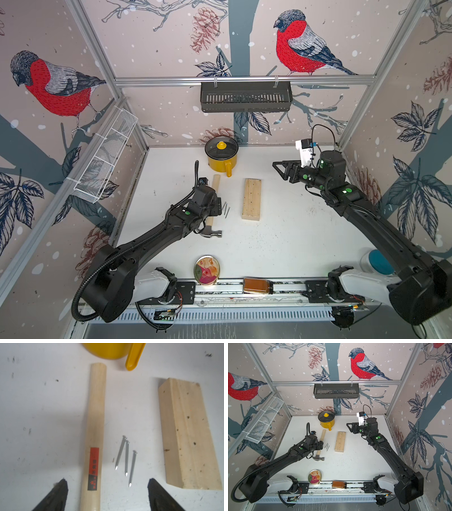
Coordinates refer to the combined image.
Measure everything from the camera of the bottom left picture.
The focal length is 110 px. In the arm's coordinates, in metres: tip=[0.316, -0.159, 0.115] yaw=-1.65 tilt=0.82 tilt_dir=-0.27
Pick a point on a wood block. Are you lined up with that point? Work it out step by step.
Wood block: at (185, 432)
Where the gripper would land if it went straight down: (97, 474)
Error right in the picture ≈ 0.162 m
Error up in the picture ≈ 0.065 m
Picture right, in the arm's axes = (cos(yaw), sin(yaw)) = (cos(-1.65), sin(-1.65)) = (-0.079, -0.997)
Picture up, in the arm's axes = (-sin(yaw), cos(yaw)) = (0.997, -0.079)
Move = error right × picture right + error up × picture up = 0.162 × (-0.079, -0.997) + 0.065 × (0.997, -0.079) = (0.052, -0.167) m
Goal = tip + move = (0.316, -0.159) + (0.052, -0.167) = (0.368, -0.326) m
Length of the move = √(0.052² + (-0.167)²) = 0.175 m
Lined up (within 0.02 m)? 0.175 ≥ 0.02, so no
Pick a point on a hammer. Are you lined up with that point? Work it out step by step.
Hammer: at (95, 422)
Where the gripper would land if it went straight down: (97, 474)
Error right in the picture ≈ -0.005 m
Error up in the picture ≈ 0.083 m
Picture right, in the arm's axes = (cos(yaw), sin(yaw)) = (cos(-1.65), sin(-1.65)) = (-0.079, -0.997)
Picture up, in the arm's axes = (-sin(yaw), cos(yaw)) = (0.997, -0.079)
Move = error right × picture right + error up × picture up = -0.005 × (-0.079, -0.997) + 0.083 × (0.997, -0.079) = (0.083, -0.002) m
Goal = tip + move = (0.316, -0.159) + (0.083, -0.002) = (0.399, -0.161) m
Length of the move = √(0.083² + (-0.002)²) = 0.083 m
Lined up (within 0.02 m)? 0.083 ≥ 0.02, so no
